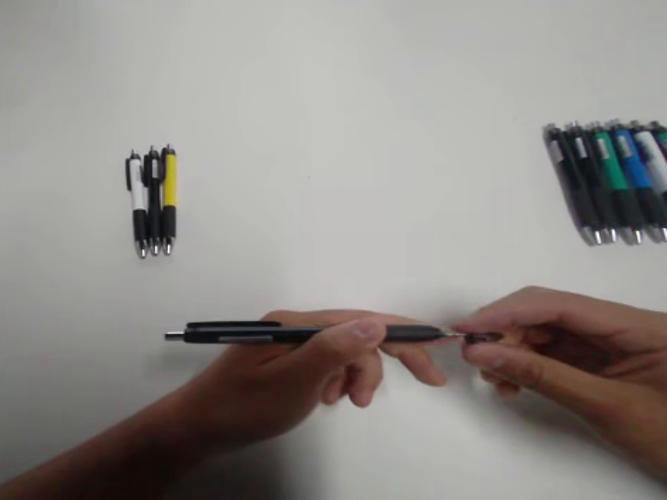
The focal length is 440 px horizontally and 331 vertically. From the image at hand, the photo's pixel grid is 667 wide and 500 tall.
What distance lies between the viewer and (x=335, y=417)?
26.9 cm

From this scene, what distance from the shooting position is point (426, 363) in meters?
0.234

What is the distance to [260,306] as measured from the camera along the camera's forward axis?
11.77 inches

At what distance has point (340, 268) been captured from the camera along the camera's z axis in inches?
13.53

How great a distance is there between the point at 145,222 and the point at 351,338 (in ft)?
0.706

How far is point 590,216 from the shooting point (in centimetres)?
35.0

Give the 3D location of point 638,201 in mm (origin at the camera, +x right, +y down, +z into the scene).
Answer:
(209, -46, 361)

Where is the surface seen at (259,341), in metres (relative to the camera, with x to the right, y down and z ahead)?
(-0.036, 0.058, 0.207)

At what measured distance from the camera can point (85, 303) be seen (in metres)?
0.291

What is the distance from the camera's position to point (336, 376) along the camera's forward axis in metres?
0.259

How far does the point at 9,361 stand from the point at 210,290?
14.8 centimetres

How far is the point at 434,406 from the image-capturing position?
10.98 inches

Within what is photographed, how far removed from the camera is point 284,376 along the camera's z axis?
0.655 feet

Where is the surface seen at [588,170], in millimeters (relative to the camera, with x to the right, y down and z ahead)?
(185, -80, 374)
